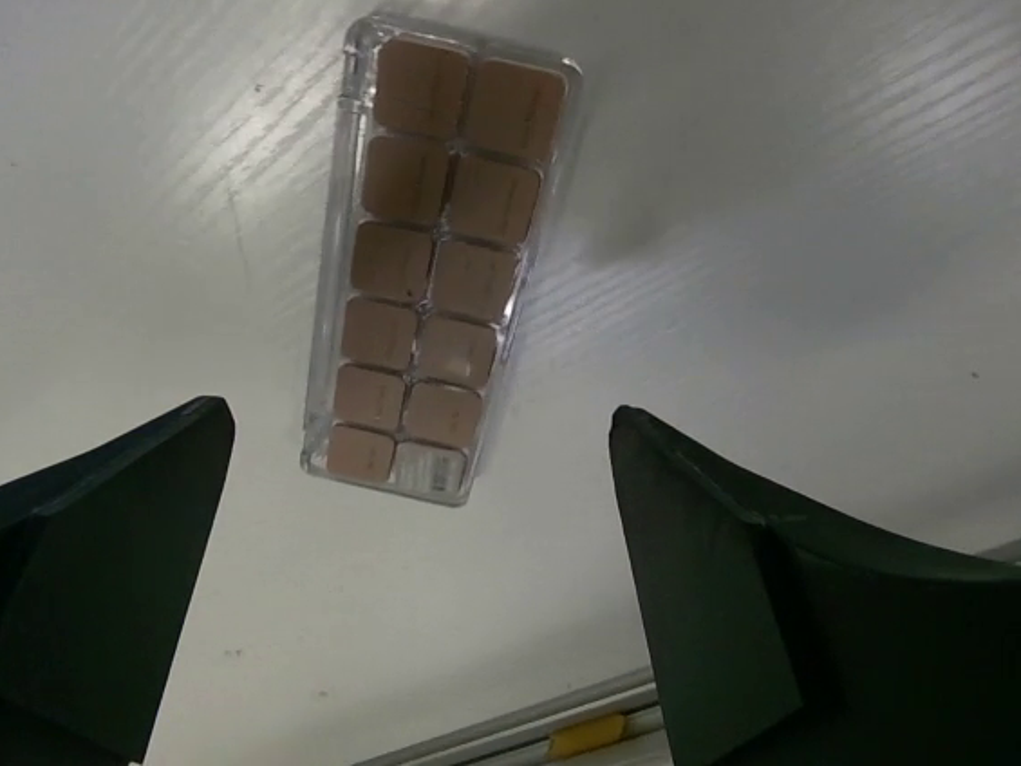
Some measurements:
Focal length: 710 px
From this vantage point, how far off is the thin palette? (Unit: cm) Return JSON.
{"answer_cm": 17.1}
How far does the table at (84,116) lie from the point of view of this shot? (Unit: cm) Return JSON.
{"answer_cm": 17.4}
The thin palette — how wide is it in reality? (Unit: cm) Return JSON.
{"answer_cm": 5.1}
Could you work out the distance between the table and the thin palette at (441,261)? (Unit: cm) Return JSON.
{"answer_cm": 9.6}
